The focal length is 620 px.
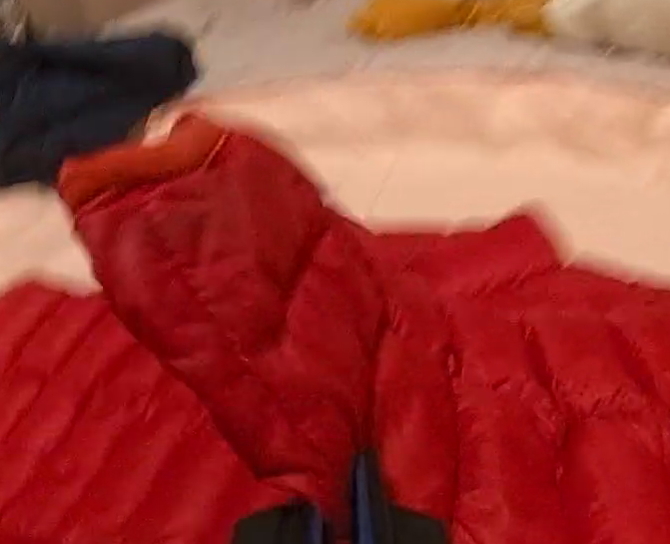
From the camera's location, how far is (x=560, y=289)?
0.288m

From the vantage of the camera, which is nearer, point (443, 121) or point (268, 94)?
point (443, 121)

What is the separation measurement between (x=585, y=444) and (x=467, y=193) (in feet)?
1.030

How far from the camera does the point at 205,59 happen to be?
0.877 meters

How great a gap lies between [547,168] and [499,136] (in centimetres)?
6.0

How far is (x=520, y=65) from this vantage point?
1.799 ft

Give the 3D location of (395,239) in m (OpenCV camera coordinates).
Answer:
(0.036, -0.020, 0.365)

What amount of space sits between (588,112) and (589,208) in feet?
0.424

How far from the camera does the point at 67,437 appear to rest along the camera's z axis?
0.828ft

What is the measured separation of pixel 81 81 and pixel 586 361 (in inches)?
24.71

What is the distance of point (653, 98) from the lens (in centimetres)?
48.7

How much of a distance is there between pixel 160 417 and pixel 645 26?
0.637 meters

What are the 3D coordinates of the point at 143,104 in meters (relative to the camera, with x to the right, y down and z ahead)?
(-0.218, -0.194, 0.662)

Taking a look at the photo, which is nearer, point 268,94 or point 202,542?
point 202,542

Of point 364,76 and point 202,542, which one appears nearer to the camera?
point 202,542

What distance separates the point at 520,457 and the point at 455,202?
30.3cm

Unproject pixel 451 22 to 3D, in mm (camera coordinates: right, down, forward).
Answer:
(169, -365, 833)

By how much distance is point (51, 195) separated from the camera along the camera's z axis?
25.52 inches

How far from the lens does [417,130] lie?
558mm

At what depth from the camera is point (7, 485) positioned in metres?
0.233

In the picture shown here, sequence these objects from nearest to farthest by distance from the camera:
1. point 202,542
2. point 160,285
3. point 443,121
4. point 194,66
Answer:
point 160,285 < point 202,542 < point 443,121 < point 194,66

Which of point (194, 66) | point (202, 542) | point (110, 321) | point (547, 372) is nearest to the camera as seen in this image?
point (202, 542)

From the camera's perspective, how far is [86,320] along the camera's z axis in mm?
310
